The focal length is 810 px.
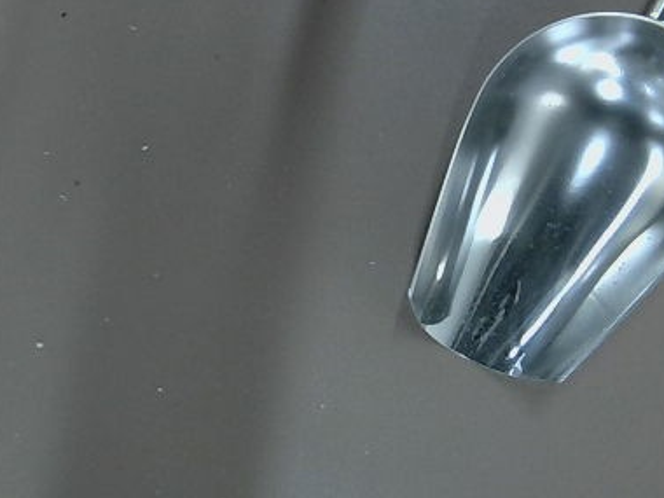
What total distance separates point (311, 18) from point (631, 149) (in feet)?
0.460

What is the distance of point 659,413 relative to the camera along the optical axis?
34.6 cm

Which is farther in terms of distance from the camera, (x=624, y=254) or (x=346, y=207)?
(x=346, y=207)

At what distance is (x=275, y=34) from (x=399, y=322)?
134mm

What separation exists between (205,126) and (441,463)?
0.174 m

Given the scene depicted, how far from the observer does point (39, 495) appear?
0.348 m

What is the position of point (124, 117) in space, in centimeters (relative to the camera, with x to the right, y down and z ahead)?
(-8.9, -5.7, 34.3)

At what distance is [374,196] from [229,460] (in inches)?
5.03

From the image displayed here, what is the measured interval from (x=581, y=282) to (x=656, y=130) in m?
0.065

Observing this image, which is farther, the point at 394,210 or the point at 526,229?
the point at 394,210

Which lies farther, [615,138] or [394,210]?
[394,210]

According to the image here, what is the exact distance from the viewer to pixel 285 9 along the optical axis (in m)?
0.341

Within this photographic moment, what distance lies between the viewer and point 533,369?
328 mm

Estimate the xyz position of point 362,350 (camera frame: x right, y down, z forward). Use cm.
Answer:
(1.3, 4.3, 34.5)

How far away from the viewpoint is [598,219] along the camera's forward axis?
0.316 metres

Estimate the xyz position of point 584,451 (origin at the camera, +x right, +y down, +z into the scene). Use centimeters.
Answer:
(10.5, 8.4, 34.6)

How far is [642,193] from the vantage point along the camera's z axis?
314mm

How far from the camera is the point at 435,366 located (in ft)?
1.134

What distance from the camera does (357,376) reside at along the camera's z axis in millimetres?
346

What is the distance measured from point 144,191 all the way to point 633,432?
22.9cm

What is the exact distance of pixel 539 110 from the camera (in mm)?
314
